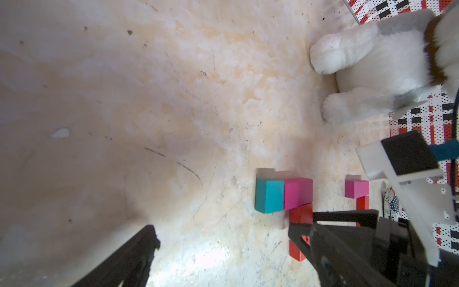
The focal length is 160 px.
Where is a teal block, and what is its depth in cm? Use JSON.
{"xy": [270, 187], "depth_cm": 16.1}
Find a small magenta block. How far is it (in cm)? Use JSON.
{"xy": [356, 187], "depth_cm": 30.1}
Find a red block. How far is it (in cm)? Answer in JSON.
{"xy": [362, 200], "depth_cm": 33.4}
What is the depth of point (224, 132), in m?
0.148
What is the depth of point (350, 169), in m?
0.327
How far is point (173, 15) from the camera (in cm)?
12.4
